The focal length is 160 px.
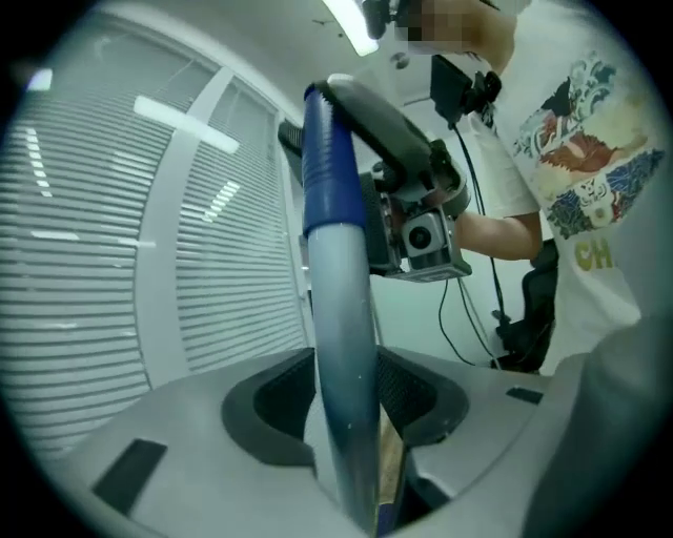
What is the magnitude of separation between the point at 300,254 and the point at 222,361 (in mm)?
493

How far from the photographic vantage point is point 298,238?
2.302ft

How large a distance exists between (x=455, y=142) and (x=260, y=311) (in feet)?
7.86

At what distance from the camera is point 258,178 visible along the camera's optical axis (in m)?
0.57

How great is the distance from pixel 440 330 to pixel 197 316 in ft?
5.14

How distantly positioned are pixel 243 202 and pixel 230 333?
43.2 centimetres

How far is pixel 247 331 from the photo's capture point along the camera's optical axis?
1.321 ft

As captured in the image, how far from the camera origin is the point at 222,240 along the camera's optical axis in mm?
397

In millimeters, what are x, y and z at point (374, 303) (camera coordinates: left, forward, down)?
(-340, 1495, 314)

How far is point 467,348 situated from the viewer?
3.542 ft

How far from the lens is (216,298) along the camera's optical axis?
1.142 feet

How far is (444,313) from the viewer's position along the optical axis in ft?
3.92

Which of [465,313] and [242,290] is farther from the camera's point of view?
[465,313]

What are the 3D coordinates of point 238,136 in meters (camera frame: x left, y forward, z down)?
(0.431, 0.487, -0.575)

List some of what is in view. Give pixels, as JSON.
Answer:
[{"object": "grey pole", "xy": [343, 347]}]

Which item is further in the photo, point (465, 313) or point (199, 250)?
point (465, 313)

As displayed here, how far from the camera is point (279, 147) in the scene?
728 mm

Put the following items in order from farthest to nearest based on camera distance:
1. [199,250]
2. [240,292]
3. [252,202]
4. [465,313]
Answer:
[465,313], [252,202], [240,292], [199,250]
